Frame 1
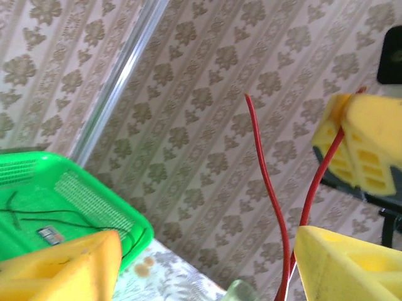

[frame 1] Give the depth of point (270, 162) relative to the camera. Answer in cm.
Its depth is about 69.5 cm.

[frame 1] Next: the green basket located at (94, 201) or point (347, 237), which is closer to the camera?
Point (347, 237), I think.

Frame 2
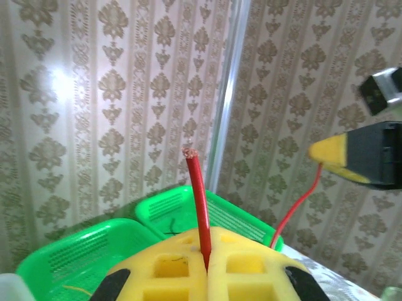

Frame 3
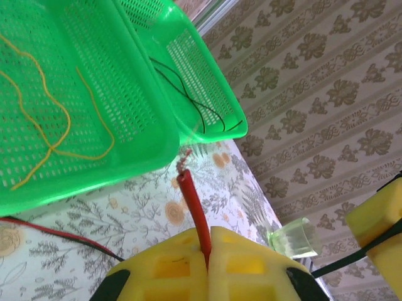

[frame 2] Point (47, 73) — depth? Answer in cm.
44.0 cm or so.

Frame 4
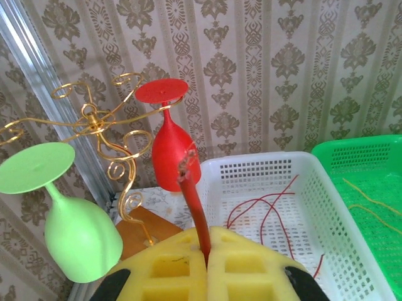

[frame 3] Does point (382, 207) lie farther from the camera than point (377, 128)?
No.

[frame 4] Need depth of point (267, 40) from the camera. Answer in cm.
I'd estimate 47.9 cm.

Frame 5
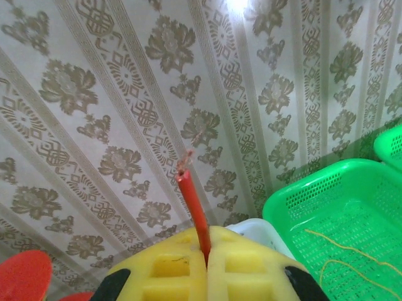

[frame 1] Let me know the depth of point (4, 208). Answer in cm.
It's roughly 53.2 cm from the lens.

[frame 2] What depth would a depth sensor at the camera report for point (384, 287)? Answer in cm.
Point (384, 287) sits about 67.5 cm away.

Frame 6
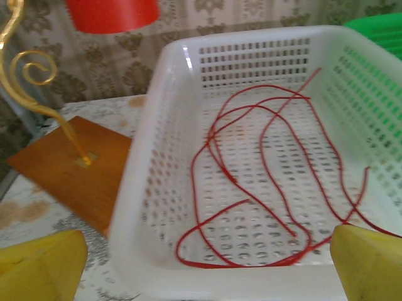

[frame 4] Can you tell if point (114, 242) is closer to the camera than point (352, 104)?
Yes.

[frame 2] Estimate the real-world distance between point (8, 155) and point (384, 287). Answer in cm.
roughly 96.1 cm

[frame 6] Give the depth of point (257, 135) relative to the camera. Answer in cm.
34.3 cm, roughly.

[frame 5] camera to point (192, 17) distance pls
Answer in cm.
That's 31.0 cm.

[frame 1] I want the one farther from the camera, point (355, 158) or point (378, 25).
Point (378, 25), I'd say.

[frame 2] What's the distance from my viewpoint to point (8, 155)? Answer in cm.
43.6 cm or so.

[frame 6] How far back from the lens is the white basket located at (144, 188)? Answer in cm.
Approximately 17.2 cm.

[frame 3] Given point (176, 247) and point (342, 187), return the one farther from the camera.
Point (342, 187) is the more distant one.

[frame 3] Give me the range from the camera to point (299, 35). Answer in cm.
Depth: 62.2 cm.

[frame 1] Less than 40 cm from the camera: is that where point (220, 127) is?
No.

